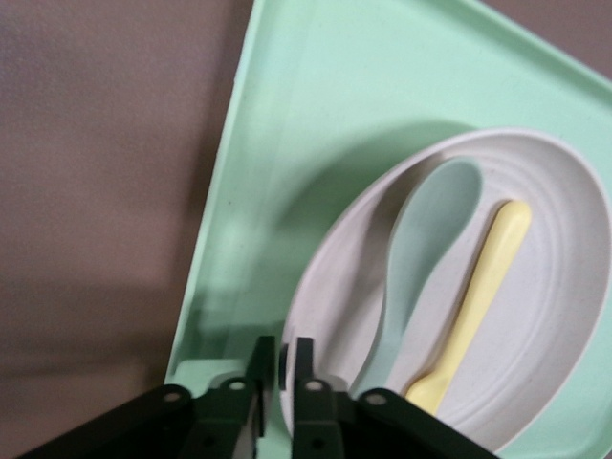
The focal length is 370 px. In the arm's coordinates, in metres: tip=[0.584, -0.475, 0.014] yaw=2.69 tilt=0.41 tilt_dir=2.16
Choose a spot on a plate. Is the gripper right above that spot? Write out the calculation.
Plate: at (530, 341)
Going straight down, the gripper lands at: (285, 373)
Offset right in the picture ≈ 0.158 m
Offset up in the picture ≈ -0.026 m, ignoring height (the point only appears above the landing spot because of the viewpoint)
Picture right, in the arm's axes = (cos(yaw), sin(yaw)) = (cos(2.69), sin(2.69)) = (-0.900, 0.436)
Picture up, in the arm's axes = (-sin(yaw), cos(yaw)) = (-0.436, -0.900)
Move = offset right × picture right + offset up × picture up = 0.158 × (-0.900, 0.436) + (-0.026) × (-0.436, -0.900) = (-0.131, 0.092) m
Target = tip + move = (0.584, -0.475) + (-0.131, 0.092) = (0.453, -0.383) m
Length of the move = √((-0.131)² + 0.092²) = 0.160 m
Lined up (within 0.02 m)? 0.160 ≥ 0.02, so no
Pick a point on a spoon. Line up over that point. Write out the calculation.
Spoon: at (513, 219)
Going straight down, the gripper lands at: (285, 373)
Offset right in the picture ≈ 0.123 m
Offset up in the picture ≈ 0.058 m
Picture right, in the arm's axes = (cos(yaw), sin(yaw)) = (cos(2.69), sin(2.69)) = (-0.900, 0.436)
Picture up, in the arm's axes = (-sin(yaw), cos(yaw)) = (-0.436, -0.900)
Move = offset right × picture right + offset up × picture up = 0.123 × (-0.900, 0.436) + 0.058 × (-0.436, -0.900) = (-0.136, 0.001) m
Target = tip + move = (0.584, -0.475) + (-0.136, 0.001) = (0.448, -0.474) m
Length of the move = √((-0.136)² + 0.001²) = 0.136 m
Lined up already (within 0.02 m)? 0.136 ≥ 0.02, so no
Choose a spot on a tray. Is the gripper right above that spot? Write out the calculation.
Tray: at (349, 85)
Going straight down, the gripper lands at: (285, 373)
Offset right in the picture ≈ 0.035 m
Offset up in the picture ≈ 0.120 m
Picture right, in the arm's axes = (cos(yaw), sin(yaw)) = (cos(2.69), sin(2.69)) = (-0.900, 0.436)
Picture up, in the arm's axes = (-sin(yaw), cos(yaw)) = (-0.436, -0.900)
Move = offset right × picture right + offset up × picture up = 0.035 × (-0.900, 0.436) + 0.120 × (-0.436, -0.900) = (-0.084, -0.093) m
Target = tip + move = (0.584, -0.475) + (-0.084, -0.093) = (0.500, -0.568) m
Length of the move = √((-0.084)² + (-0.093)²) = 0.125 m
Lined up (within 0.02 m)? 0.125 ≥ 0.02, so no
